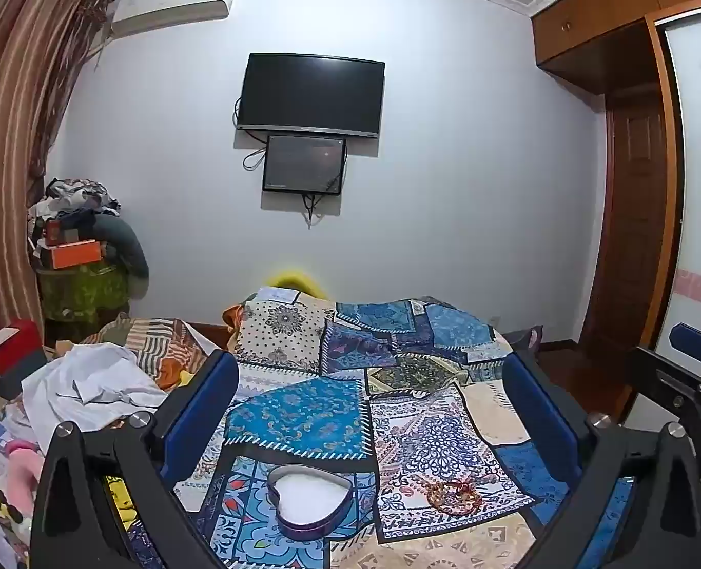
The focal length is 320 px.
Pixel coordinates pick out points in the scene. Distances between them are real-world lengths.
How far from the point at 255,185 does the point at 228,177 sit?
15.8 cm

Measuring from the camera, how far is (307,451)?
41.5 centimetres

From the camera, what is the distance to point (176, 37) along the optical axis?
124.1 centimetres

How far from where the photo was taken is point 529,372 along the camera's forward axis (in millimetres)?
97

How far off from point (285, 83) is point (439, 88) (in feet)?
2.836

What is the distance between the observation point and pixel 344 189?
160.3 centimetres

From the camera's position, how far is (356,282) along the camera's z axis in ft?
5.720

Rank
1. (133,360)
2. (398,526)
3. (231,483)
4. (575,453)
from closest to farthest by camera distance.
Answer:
(575,453) < (398,526) < (231,483) < (133,360)

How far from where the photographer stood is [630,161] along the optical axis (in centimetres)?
137.2

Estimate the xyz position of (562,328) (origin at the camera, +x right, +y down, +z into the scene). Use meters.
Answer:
(1.621, 0.368, 2.025)

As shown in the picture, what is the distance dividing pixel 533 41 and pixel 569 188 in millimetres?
1120

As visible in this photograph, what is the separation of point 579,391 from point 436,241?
135.1cm

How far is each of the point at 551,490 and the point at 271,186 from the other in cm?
156.6

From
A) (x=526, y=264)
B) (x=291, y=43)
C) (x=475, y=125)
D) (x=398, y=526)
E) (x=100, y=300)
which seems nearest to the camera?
(x=398, y=526)

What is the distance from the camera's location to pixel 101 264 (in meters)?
1.246

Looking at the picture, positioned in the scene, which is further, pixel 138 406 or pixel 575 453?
pixel 138 406

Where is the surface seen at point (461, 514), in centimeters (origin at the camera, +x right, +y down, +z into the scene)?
(11.1, 24.7, 25.3)

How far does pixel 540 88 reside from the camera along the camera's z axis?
1535 mm

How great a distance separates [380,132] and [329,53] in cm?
56.8

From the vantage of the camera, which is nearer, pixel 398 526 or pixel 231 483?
pixel 398 526

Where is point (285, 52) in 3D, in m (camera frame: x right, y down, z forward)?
(-0.382, -1.265, 1.363)

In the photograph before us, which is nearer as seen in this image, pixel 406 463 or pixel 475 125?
pixel 406 463

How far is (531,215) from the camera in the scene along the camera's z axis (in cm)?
174.9
